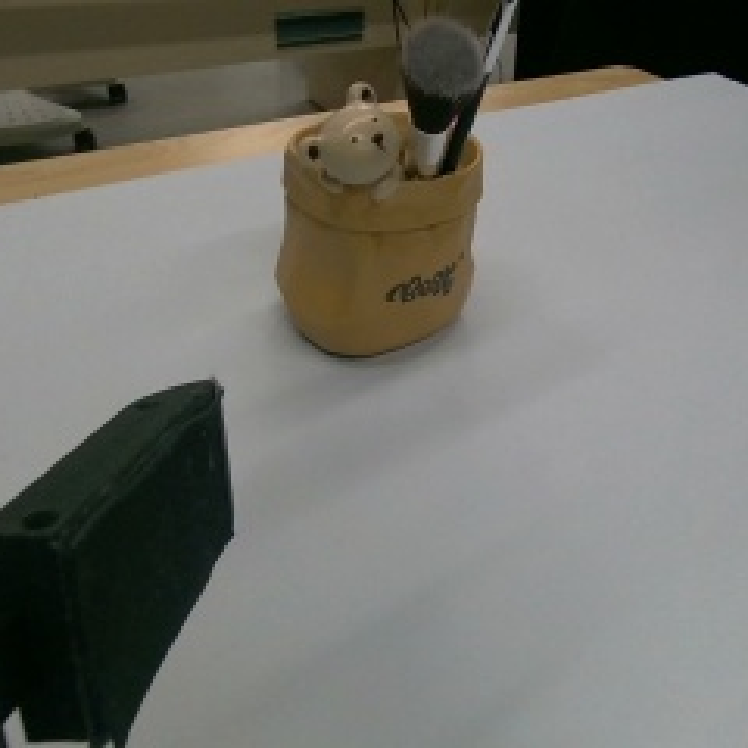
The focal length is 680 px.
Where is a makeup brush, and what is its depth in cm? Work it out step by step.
Location: (441, 51)
Edge pixels: (406, 96), (469, 96)
Apparent span = 469 - 406 = 63 px
Real span ≈ 1.8 cm
Distance = focal length × real span / apparent span = 680 × 1.8 / 63 = 19.4 cm
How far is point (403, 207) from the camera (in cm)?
24.5
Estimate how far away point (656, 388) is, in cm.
28.9
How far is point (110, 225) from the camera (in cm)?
34.7
